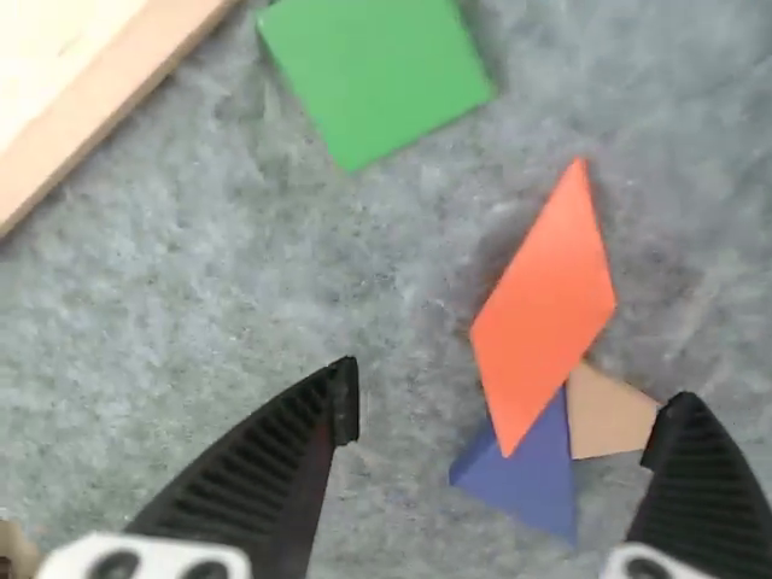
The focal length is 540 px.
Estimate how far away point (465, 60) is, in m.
0.109
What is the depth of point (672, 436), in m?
0.100
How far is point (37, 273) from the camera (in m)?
0.143
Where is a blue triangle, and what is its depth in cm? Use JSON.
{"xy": [525, 475], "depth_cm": 15.7}
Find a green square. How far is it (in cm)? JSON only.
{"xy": [372, 72], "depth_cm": 11.0}
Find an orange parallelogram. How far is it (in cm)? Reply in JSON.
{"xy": [545, 308], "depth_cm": 12.6}
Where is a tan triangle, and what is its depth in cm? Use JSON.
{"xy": [609, 416], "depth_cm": 14.9}
